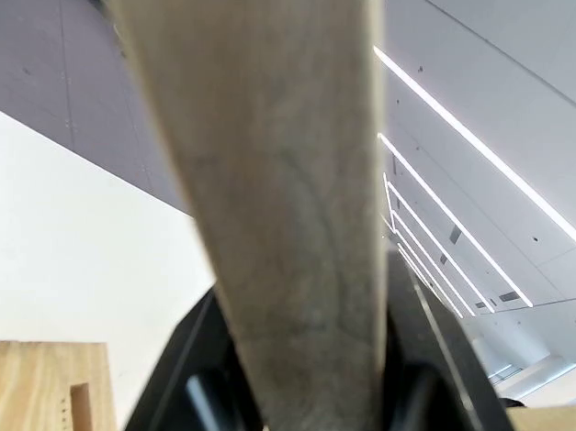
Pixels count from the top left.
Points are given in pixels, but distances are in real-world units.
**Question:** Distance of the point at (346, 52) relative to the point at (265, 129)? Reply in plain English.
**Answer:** Roughly 1.5 cm.

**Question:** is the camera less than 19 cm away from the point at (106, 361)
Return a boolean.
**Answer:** false

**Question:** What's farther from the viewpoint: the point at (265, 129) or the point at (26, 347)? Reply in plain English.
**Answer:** That would be the point at (26, 347).

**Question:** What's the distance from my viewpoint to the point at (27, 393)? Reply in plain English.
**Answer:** Estimated at 21.0 cm.

